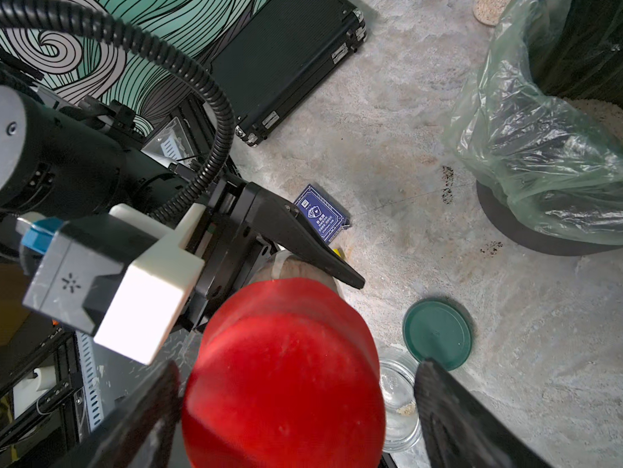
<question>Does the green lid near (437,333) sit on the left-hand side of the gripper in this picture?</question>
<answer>no</answer>
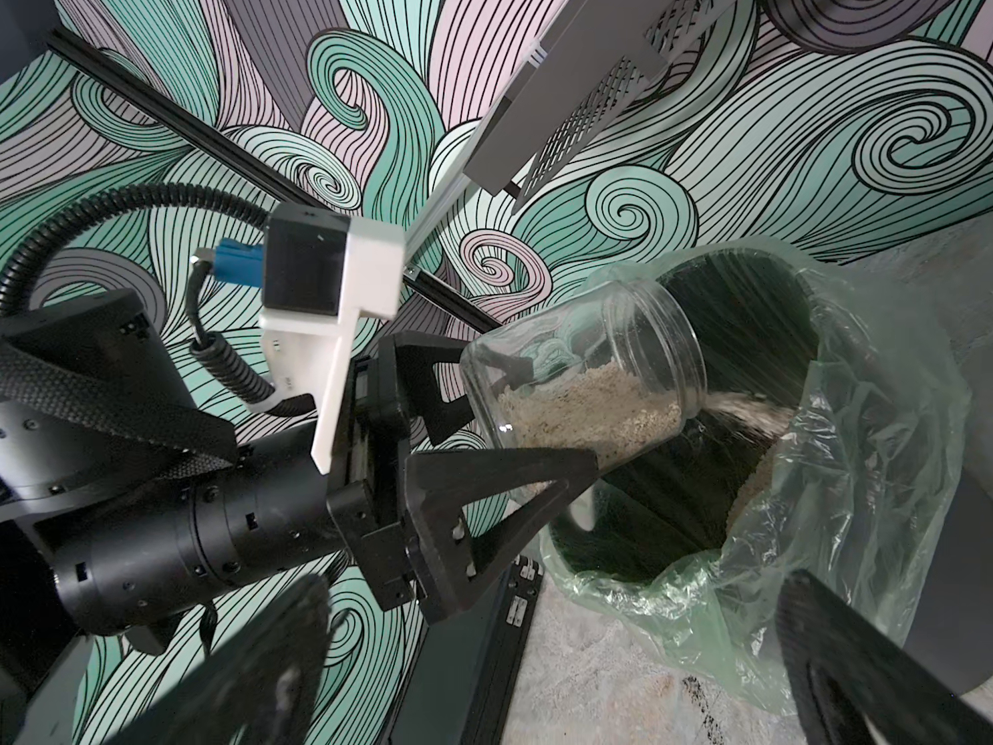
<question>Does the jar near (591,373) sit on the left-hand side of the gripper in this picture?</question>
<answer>no</answer>
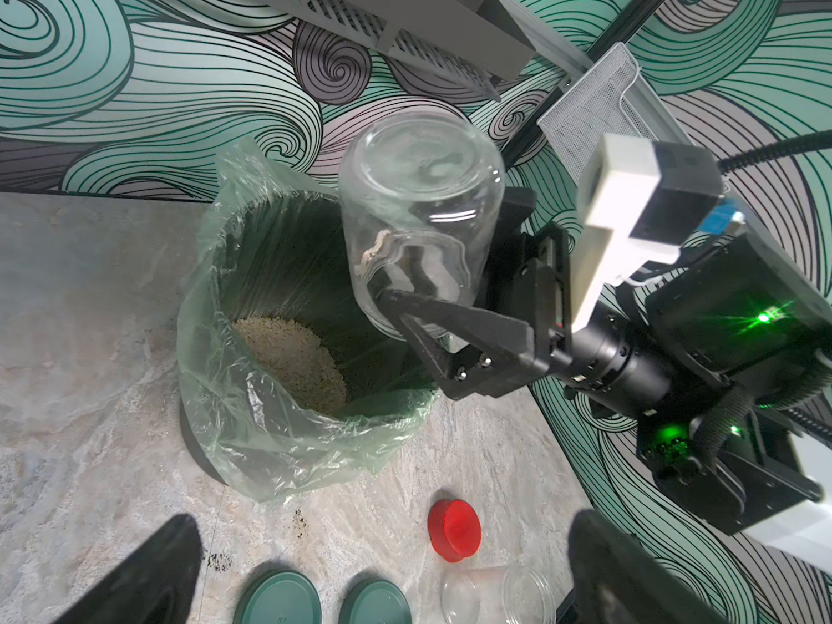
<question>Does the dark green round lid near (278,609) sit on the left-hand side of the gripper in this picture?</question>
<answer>yes</answer>
